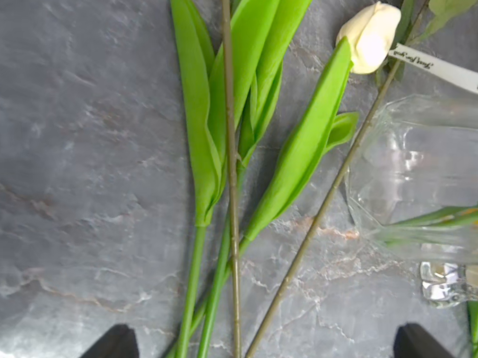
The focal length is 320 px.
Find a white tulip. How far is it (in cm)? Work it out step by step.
Location: (371, 28)
Edge pixels: (342, 26), (390, 46)
Span in pixels = sqrt((390 - 342)^2 + (46 - 26)^2) = 52 px
Actual span ≈ 3.3 cm
Distance = focal length * actual span / span in pixels = 320 * 3.3 / 52 = 20.3 cm
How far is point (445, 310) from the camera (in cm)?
34.8
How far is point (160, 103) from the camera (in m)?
0.151
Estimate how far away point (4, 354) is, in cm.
11.9
